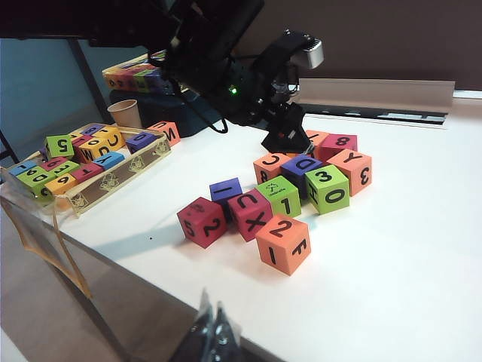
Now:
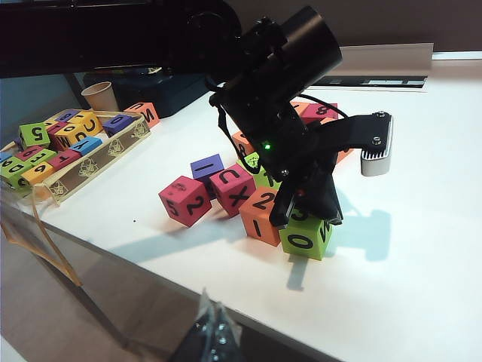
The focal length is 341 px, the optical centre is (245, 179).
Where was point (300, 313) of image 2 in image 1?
[311, 346]
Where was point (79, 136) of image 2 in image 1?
[102, 151]
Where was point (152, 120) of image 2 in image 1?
[173, 139]
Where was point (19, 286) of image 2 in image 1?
[28, 292]
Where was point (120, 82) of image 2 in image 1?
[145, 101]
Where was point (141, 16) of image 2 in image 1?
moved
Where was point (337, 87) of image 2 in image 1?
[355, 119]
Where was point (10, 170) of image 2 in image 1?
[34, 180]
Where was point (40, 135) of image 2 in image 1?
[65, 147]
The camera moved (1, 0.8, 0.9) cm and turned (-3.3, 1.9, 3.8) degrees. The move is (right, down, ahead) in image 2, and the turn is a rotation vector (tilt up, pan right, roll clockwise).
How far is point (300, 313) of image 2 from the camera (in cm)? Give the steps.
Same point in image 1: (311, 346)
Lens distortion: small
Corrected for the turn = (311, 346) rotated by (3.3, -1.9, -3.8) degrees = (308, 317)
Parallax in x = 308 - 300 = 8 px, too small to triangulate
Depth by eye ≈ 36.5 cm
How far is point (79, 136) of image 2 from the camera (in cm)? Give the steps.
Same point in image 1: (102, 151)
Lens distortion: small
Corrected for the turn = (102, 151) rotated by (3.3, -1.9, -3.8) degrees = (85, 141)
Parallax in x = 85 - 79 = 6 px, too small to triangulate
Depth by eye ≈ 81.1 cm
